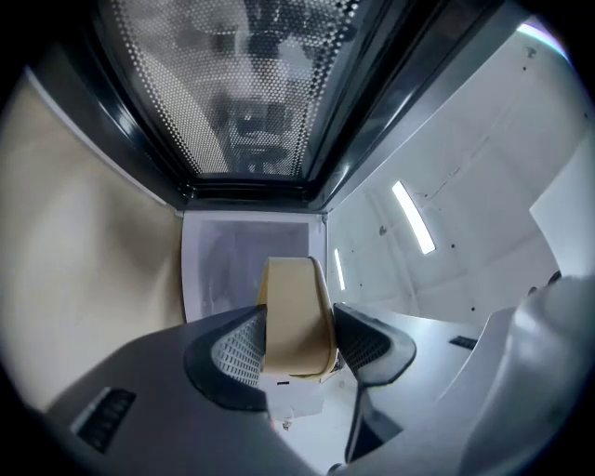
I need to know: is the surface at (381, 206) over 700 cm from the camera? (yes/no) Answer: no
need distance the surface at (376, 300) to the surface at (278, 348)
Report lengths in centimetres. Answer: 392 cm
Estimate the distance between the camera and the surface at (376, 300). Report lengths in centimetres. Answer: 310 cm
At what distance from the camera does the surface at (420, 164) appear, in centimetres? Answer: 201 cm
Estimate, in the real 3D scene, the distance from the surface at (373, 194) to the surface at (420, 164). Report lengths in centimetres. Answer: 143 cm
